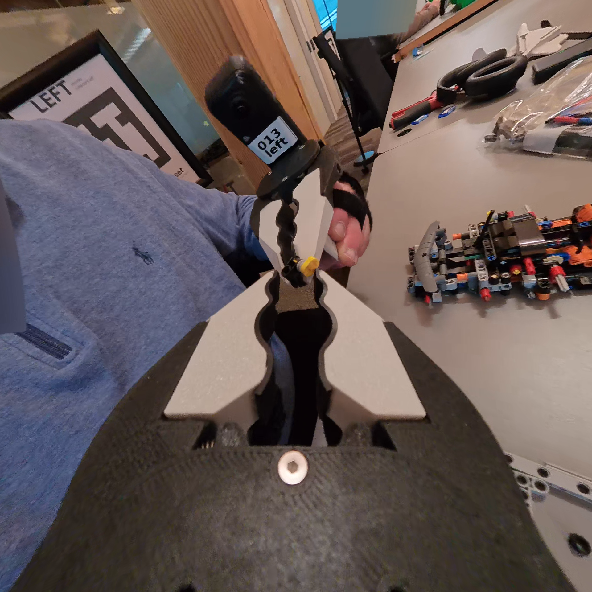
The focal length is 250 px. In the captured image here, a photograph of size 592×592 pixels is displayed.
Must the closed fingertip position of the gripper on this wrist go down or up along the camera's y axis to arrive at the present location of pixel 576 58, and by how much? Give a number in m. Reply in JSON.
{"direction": "up", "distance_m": 0.388}

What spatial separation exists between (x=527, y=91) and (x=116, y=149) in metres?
0.71

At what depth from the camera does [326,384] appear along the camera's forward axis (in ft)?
0.23

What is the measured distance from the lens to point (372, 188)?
0.51 meters

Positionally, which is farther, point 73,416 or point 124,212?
point 124,212

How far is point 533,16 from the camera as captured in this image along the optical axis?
28.70 inches

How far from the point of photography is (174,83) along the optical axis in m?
2.79

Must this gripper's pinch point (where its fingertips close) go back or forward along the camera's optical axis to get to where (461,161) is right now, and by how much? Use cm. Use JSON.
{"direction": "forward", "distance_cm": 26.5}

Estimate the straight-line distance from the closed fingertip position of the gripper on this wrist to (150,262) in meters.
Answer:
0.21

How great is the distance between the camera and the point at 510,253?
22.4 centimetres

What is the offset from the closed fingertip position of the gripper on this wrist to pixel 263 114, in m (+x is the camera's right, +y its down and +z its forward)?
(-0.028, -0.136, 0.054)

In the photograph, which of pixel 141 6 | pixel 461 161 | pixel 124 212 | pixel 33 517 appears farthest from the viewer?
pixel 141 6

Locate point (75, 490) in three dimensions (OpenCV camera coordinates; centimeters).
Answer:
(-4.4, 3.8, 4.9)

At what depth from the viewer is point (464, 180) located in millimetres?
380

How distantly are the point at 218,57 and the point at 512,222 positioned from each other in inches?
22.66

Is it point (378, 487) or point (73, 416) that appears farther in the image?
point (73, 416)

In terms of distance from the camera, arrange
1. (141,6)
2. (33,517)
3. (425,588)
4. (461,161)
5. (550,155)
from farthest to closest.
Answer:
(141,6)
(461,161)
(550,155)
(33,517)
(425,588)

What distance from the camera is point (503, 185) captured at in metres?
0.33

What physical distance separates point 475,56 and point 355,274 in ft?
2.25

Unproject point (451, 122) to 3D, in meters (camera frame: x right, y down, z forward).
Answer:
(0.331, -0.370, 0.530)

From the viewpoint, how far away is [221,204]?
0.43 meters

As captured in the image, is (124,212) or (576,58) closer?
(124,212)

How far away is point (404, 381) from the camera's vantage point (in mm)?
72

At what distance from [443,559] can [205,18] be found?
0.69 metres

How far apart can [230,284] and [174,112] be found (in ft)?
11.30

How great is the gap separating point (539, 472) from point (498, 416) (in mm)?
35

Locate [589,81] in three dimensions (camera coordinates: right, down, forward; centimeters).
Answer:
(38.4, -28.0, 32.4)
